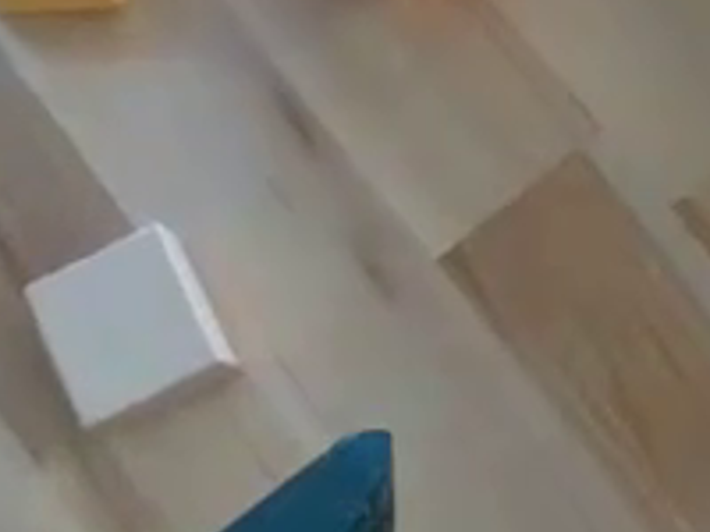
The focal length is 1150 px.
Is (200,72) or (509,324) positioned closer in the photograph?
(509,324)

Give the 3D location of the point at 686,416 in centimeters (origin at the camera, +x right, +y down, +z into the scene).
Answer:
(6.4, 2.9, 21.7)

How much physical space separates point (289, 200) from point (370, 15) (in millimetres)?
43

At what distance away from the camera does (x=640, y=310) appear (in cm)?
22.3

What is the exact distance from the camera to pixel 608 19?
23.7 centimetres

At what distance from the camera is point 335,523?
3.29 inches

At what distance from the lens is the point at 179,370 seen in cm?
22.4

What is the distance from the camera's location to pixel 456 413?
0.22 m

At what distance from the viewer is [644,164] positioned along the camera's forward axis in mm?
229

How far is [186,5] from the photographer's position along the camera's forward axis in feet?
0.83

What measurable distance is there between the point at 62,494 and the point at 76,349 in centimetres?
3.0

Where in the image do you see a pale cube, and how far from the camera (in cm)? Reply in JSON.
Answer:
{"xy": [133, 320], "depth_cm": 22.6}

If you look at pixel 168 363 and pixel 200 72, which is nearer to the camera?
pixel 168 363

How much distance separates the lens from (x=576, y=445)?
8.63 inches

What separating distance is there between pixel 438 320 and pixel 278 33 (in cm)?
7.1

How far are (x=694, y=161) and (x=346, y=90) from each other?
73 millimetres

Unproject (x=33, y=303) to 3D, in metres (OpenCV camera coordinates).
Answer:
(-0.061, 0.007, 0.229)
